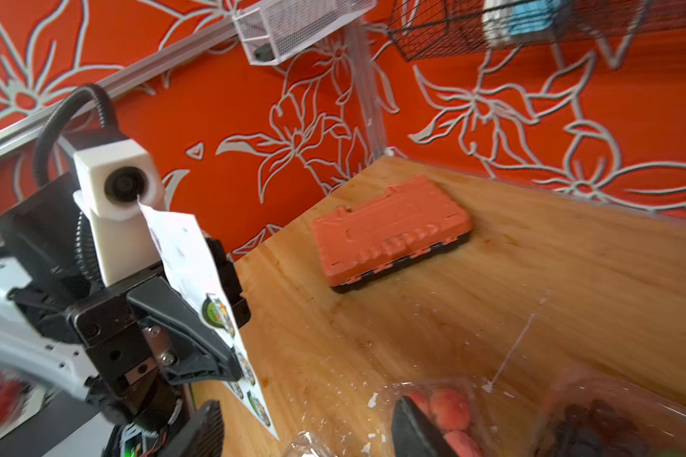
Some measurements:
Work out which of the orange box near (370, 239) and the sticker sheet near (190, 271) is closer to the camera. Going with the sticker sheet.
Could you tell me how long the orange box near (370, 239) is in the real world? It's 10.4 in long.
